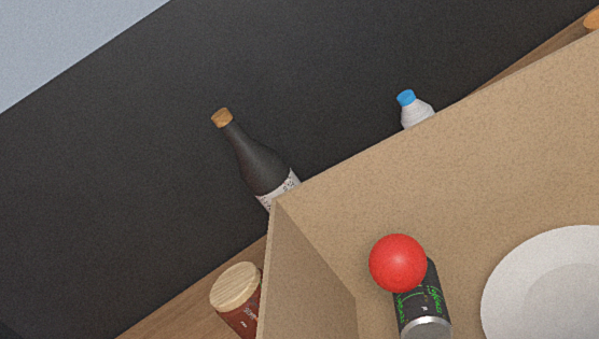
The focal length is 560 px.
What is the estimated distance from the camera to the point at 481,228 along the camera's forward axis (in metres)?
0.786

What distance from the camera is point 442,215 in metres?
0.775

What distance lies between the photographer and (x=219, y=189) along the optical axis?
1106mm

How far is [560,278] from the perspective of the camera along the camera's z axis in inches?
26.33

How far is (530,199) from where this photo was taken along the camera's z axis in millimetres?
758

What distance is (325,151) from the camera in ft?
3.664

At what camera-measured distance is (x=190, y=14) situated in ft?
3.158

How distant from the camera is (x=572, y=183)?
74.2cm

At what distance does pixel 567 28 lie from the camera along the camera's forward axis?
1096 mm
